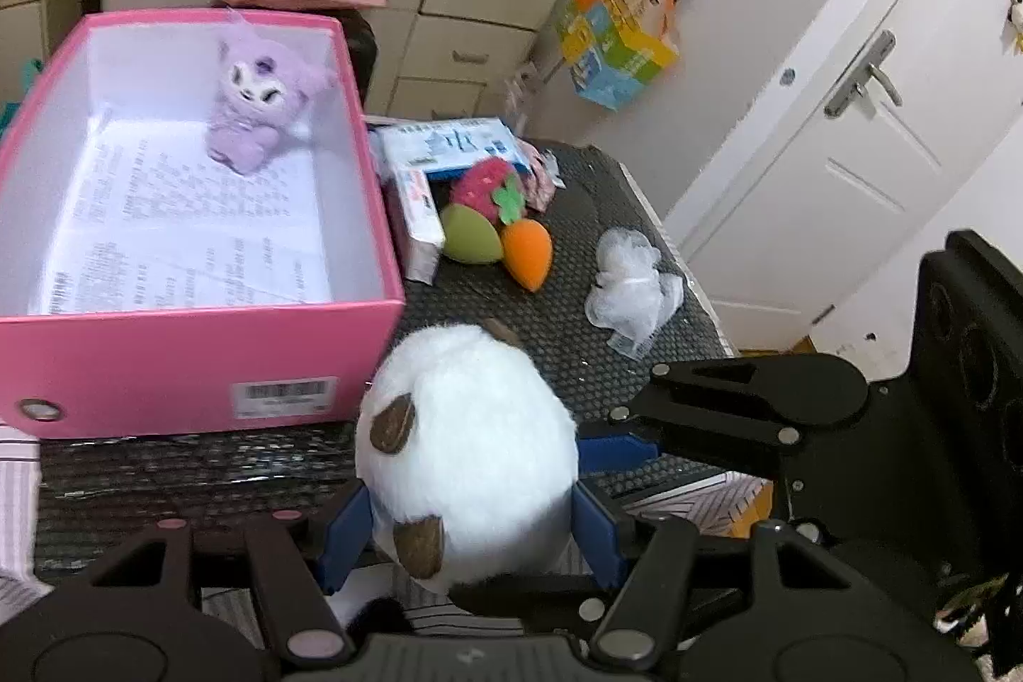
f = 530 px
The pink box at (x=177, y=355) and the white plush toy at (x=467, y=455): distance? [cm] around 13.3 centimetres
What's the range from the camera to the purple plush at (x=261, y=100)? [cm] around 32.1 centimetres
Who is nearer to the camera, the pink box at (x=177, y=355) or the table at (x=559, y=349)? the pink box
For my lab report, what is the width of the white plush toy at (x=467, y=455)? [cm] around 6.6 centimetres
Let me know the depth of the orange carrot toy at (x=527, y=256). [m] around 0.387 metres
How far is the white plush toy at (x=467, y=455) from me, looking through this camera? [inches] around 5.4 inches
